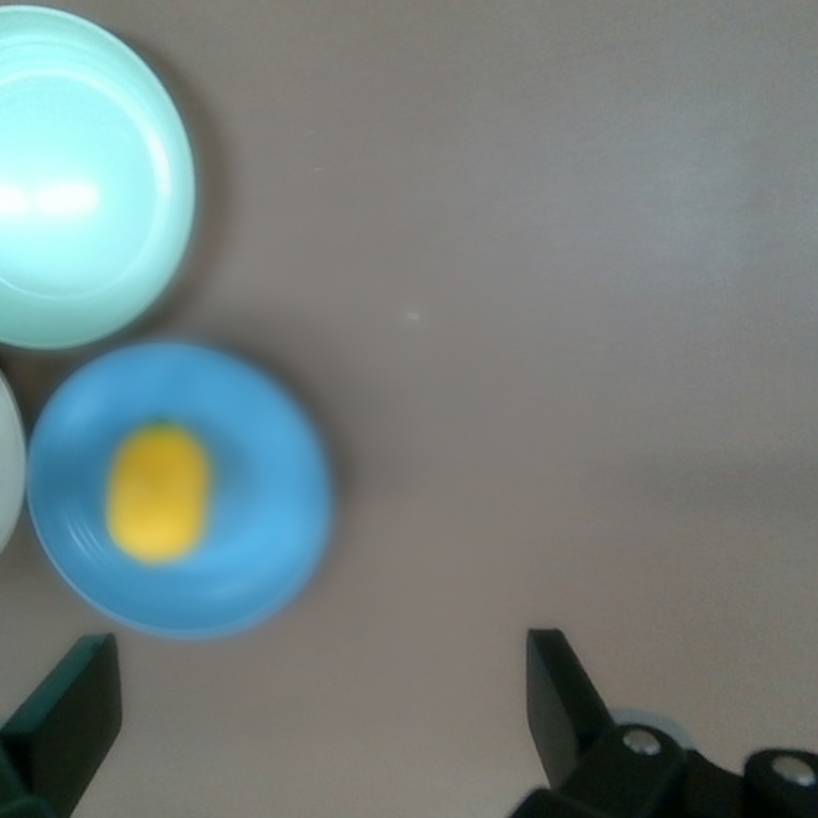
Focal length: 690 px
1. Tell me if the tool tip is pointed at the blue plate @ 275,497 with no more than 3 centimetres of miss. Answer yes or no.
no
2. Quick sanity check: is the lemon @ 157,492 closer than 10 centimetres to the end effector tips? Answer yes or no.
no
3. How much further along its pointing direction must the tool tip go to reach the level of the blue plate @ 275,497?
28.7 centimetres
